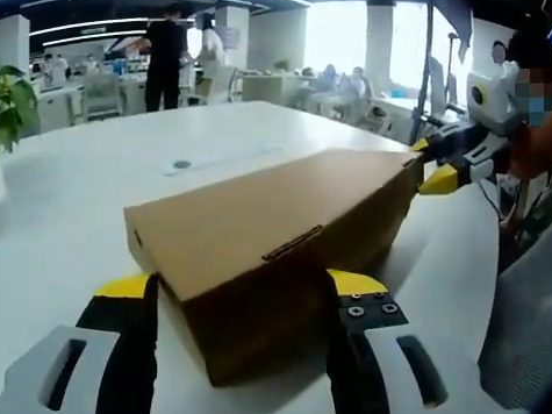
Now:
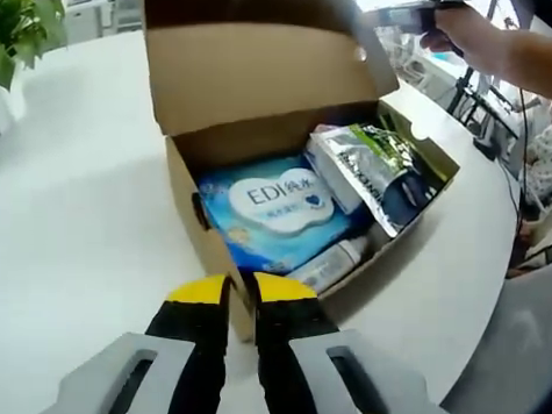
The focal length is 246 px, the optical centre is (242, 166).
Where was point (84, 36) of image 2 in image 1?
[57, 124]
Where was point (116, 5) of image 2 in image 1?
[85, 93]
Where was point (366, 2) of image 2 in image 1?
[320, 64]
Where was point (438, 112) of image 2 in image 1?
[398, 147]
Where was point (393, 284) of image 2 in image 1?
hidden
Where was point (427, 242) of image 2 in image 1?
[399, 267]
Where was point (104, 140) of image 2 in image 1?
[78, 220]
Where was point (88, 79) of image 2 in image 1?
[63, 165]
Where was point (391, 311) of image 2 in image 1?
hidden
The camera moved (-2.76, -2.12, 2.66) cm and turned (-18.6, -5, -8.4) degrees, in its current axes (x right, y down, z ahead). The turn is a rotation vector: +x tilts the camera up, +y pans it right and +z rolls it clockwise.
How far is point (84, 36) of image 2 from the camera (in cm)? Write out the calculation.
Match in image 1: (57, 124)
Lens distortion: too large to triangulate
Depth by eye: about 212.6 cm
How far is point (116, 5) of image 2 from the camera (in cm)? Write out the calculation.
Match in image 1: (85, 93)
Lens distortion: too large to triangulate
Depth by eye: about 214.2 cm
